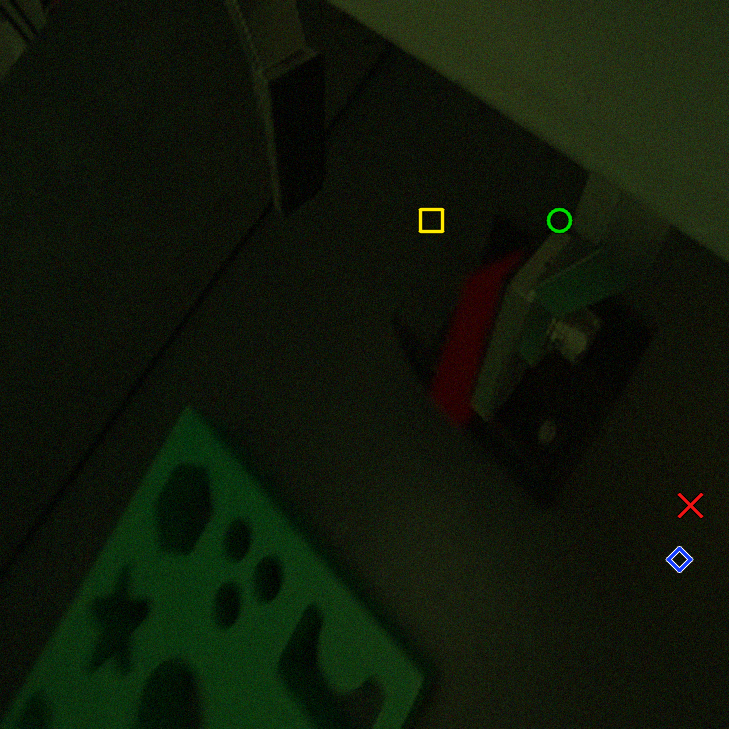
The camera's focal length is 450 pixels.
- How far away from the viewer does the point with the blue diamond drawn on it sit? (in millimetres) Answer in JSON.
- {"estimate_mm": 262}
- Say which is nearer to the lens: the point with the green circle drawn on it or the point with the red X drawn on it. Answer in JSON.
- {"estimate": "point with the red X drawn on it"}
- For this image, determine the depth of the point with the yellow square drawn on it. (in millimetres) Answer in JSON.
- {"estimate_mm": 388}
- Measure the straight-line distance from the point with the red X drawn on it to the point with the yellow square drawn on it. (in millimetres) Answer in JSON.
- {"estimate_mm": 242}
